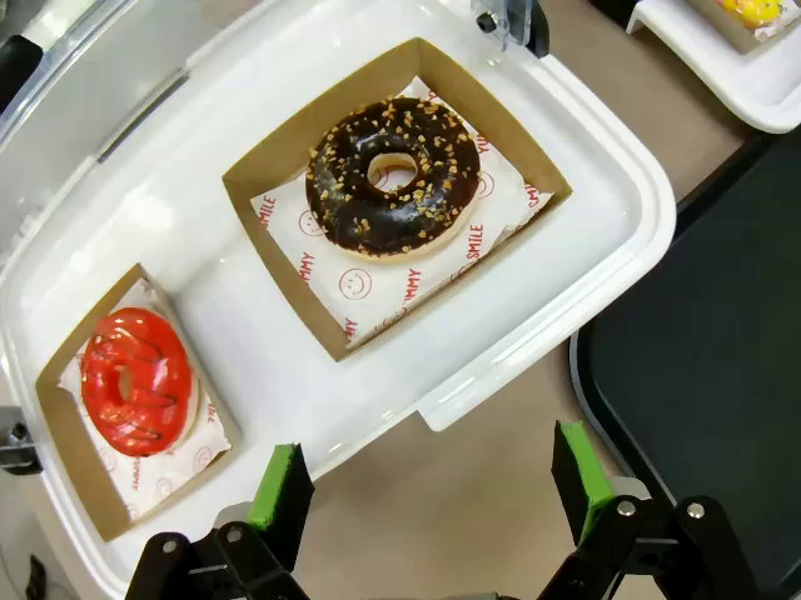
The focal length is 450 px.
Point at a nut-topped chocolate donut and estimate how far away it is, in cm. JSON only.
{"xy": [404, 131], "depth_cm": 22.2}
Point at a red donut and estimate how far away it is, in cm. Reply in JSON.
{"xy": [134, 365], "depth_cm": 23.2}
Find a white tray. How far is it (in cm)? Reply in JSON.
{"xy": [152, 206], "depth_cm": 28.8}
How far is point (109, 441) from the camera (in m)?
0.23
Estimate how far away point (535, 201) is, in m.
0.23
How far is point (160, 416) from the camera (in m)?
0.23
